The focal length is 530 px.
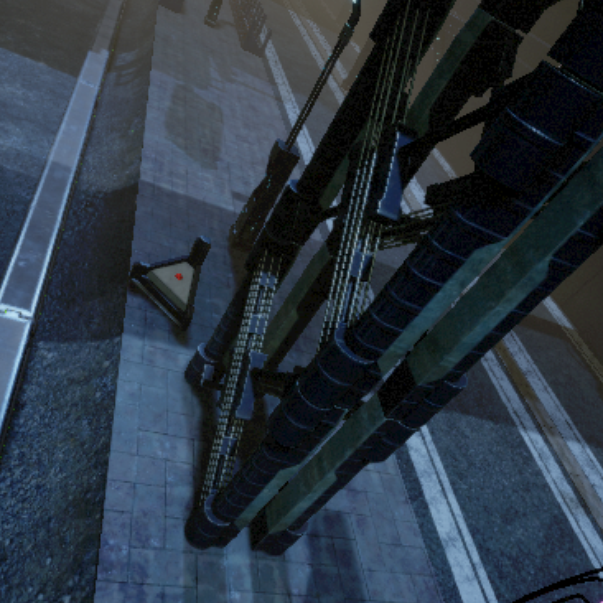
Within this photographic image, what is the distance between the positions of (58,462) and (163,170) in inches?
318

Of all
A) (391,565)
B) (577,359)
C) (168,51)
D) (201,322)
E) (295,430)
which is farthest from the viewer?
(168,51)

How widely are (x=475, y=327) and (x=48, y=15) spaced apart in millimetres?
21720

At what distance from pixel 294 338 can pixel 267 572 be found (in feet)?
10.6

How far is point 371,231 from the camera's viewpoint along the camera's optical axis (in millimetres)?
5025

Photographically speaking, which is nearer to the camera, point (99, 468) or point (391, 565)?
point (99, 468)

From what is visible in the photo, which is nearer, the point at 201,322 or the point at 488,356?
the point at 201,322

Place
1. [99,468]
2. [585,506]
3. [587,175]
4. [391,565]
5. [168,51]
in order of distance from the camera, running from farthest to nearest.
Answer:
[168,51]
[585,506]
[391,565]
[99,468]
[587,175]

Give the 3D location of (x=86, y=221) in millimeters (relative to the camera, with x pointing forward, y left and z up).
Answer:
(11458, 4859, 1767)

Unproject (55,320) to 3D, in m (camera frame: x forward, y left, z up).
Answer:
(9.07, 4.47, -0.36)

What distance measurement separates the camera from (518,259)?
423cm

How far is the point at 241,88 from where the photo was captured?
2045cm

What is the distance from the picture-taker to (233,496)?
227 inches

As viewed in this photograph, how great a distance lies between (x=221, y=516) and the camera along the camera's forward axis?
5.98 meters

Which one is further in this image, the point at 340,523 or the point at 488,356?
the point at 488,356

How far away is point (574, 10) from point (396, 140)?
22.8m

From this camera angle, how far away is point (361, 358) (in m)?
4.45

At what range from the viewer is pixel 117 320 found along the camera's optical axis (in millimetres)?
8759

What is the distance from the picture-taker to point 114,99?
1662 cm

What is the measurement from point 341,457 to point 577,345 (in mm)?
14519

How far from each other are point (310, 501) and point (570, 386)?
455 inches

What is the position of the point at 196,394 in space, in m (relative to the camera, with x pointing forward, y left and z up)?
(8.17, 1.69, -1.50)

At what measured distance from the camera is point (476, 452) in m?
10.8
